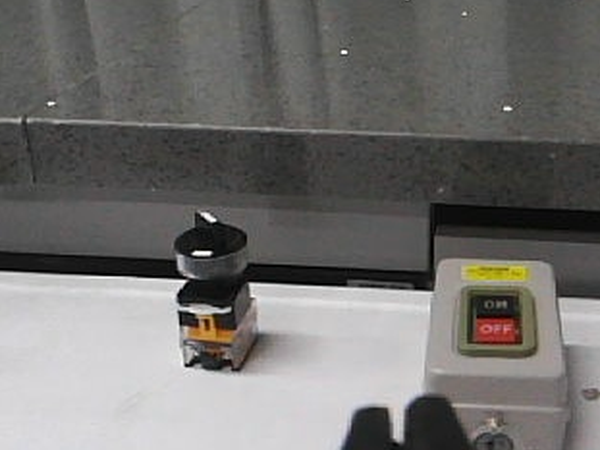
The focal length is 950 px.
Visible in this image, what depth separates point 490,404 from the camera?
0.376 meters

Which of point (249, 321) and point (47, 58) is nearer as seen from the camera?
point (249, 321)

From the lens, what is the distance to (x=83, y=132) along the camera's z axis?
1.735 ft

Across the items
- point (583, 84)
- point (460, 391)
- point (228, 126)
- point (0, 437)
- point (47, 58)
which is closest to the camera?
point (460, 391)

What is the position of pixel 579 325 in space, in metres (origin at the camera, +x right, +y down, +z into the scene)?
(0.148, 0.053, 0.494)

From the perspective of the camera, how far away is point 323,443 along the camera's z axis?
0.420 m

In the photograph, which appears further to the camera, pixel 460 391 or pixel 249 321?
pixel 249 321

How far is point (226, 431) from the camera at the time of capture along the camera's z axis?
43.2cm

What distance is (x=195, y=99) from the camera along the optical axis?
22.14 inches

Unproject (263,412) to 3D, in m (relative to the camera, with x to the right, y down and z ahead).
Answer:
(-0.017, 0.086, 0.442)

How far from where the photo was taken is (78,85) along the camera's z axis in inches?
23.34

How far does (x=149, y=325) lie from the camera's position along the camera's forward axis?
1.702ft

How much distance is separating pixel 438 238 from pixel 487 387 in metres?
0.165

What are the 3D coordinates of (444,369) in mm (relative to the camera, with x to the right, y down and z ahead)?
(58, 58, 377)

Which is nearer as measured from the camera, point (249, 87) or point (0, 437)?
point (0, 437)

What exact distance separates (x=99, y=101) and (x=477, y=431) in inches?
11.90

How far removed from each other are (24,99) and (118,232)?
94 millimetres

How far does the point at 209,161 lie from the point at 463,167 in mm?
138

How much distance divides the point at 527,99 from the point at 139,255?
24.6 cm

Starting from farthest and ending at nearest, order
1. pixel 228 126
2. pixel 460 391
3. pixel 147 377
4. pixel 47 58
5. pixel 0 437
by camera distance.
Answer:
pixel 47 58
pixel 228 126
pixel 147 377
pixel 0 437
pixel 460 391

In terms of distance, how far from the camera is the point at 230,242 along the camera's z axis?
0.458 m

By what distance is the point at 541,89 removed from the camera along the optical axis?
0.560 metres
